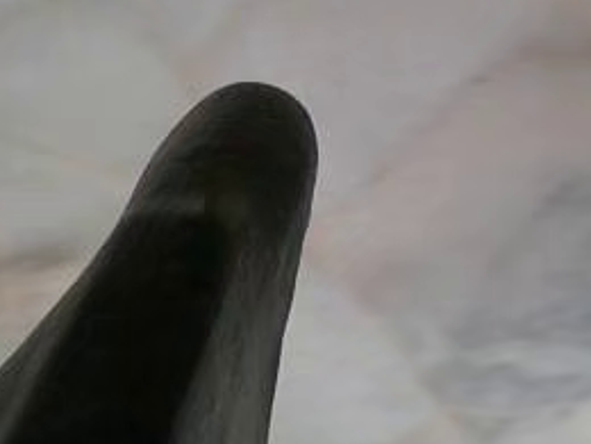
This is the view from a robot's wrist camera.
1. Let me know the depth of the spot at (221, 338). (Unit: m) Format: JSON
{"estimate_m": 0.068}
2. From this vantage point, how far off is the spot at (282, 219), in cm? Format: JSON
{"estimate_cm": 9.1}
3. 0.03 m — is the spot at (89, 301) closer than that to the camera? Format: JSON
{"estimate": false}
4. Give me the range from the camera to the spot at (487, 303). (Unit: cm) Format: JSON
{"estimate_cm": 62.4}
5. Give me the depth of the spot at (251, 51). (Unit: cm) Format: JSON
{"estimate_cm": 63.3}
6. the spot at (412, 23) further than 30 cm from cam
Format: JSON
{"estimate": true}
